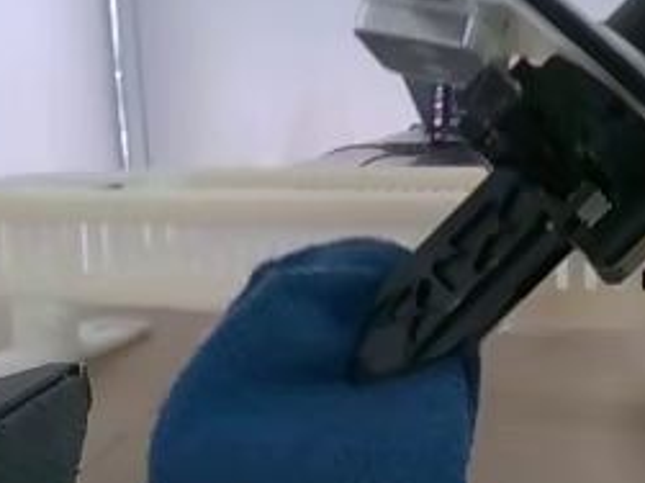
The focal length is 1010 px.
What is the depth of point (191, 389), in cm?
27.5
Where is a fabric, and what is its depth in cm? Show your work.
Pixel: (268, 430)
Edges: (190, 366), (476, 395)
Span in the image = √((476 − 190)² + (395 − 366)²) = 287 px
True span ≈ 7.9 cm
Depth = focal length × true span ÷ span in the image = 1010 × 7.9 ÷ 287 = 27.8 cm
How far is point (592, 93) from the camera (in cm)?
25.4
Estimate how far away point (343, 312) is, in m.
0.288
